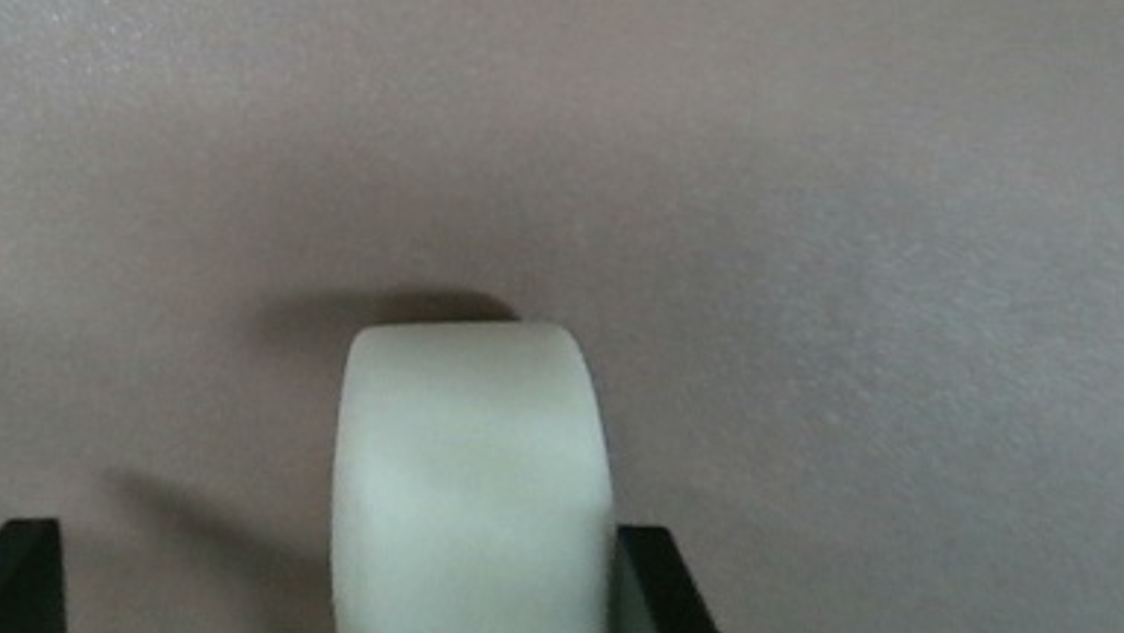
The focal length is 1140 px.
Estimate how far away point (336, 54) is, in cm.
17.4
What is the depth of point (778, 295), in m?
0.183
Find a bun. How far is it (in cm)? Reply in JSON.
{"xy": [463, 534], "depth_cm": 14.1}
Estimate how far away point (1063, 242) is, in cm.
18.7
